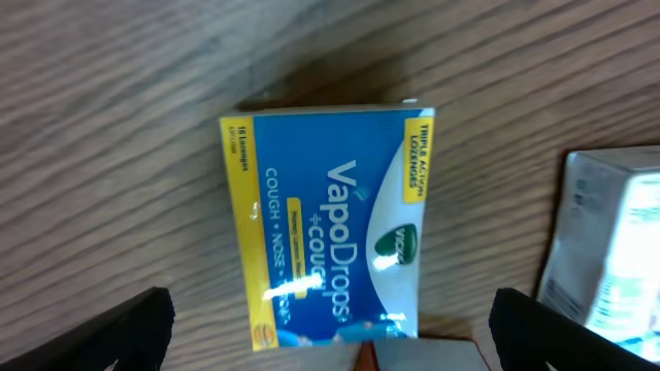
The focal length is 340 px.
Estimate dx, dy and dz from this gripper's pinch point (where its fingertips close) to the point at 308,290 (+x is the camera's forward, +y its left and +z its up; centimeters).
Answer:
(5.2, 0.8, -1.2)

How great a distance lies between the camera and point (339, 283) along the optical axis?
0.146m

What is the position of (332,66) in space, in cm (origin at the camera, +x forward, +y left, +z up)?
(14.4, -0.2, 5.1)

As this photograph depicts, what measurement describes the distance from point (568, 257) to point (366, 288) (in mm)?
106

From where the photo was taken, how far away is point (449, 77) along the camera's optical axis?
14.8 cm

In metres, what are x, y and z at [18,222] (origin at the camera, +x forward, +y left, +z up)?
(0.162, 0.151, -0.019)

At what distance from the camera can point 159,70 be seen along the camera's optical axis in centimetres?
14.0

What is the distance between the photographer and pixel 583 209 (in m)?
0.154

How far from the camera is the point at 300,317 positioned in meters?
0.152

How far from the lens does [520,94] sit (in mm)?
153

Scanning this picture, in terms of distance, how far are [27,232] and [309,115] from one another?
0.156 meters

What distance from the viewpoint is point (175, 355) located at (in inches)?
7.84

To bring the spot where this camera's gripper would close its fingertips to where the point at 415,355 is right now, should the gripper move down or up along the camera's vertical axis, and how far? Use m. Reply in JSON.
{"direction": "down", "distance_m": 0.065}

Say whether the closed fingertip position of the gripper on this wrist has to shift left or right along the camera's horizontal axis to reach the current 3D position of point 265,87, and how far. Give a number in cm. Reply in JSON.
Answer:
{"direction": "left", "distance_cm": 2.7}

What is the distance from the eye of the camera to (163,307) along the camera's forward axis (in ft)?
0.302

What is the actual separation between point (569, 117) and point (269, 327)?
0.567 ft

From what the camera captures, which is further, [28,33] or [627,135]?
[627,135]

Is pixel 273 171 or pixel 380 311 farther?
pixel 380 311

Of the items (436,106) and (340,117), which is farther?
(436,106)

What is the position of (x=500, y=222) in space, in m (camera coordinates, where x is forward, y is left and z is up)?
(0.177, -0.093, -0.020)

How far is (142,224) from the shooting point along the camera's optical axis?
166 millimetres

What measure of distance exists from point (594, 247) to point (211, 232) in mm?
180

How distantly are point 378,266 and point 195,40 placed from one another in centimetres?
12.2

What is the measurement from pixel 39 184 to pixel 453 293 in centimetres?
22.1

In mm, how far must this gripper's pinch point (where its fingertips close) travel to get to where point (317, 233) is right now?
45
